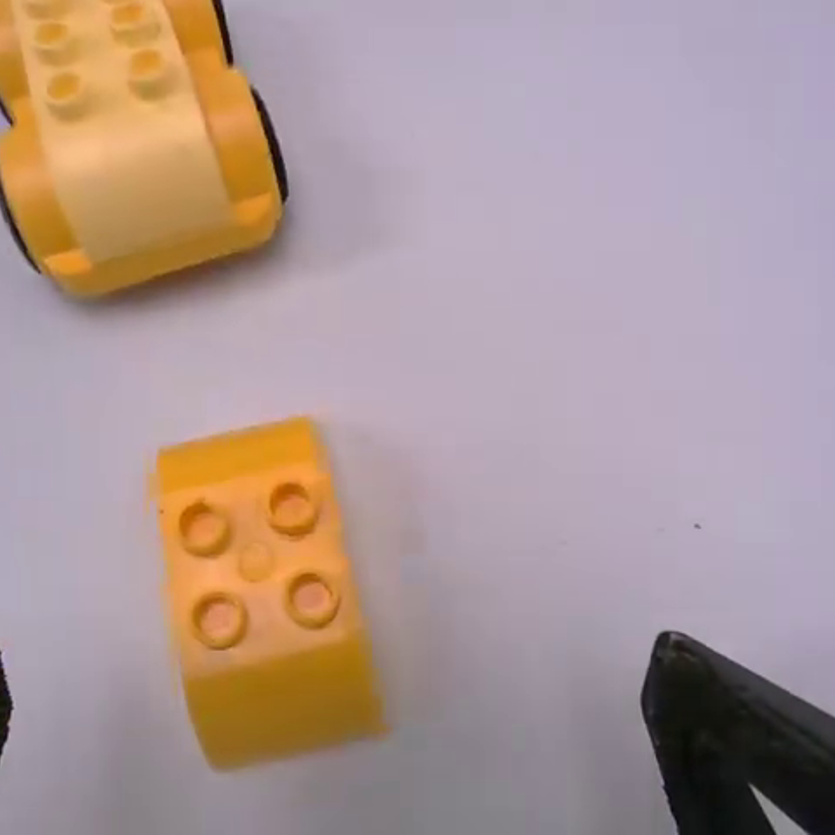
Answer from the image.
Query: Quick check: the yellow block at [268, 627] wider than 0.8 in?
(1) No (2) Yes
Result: 2
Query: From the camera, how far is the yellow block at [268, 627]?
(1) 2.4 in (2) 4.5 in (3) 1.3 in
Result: 2
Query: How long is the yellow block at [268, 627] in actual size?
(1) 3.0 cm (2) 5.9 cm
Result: 2
